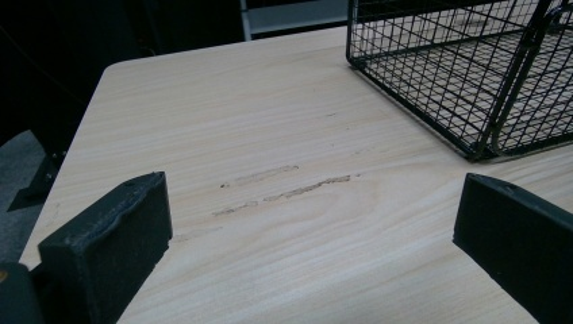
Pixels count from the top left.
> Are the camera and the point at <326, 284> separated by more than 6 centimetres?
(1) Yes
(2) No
(1) Yes
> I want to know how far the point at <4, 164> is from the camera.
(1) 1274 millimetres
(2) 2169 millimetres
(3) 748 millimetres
(1) 1274 millimetres
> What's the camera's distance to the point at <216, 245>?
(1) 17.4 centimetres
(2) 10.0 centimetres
(1) 17.4 centimetres
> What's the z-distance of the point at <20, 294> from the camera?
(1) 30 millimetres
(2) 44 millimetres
(2) 44 millimetres
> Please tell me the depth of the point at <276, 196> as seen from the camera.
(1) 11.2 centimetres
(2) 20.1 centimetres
(2) 20.1 centimetres
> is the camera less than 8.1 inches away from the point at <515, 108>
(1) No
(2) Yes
(1) No
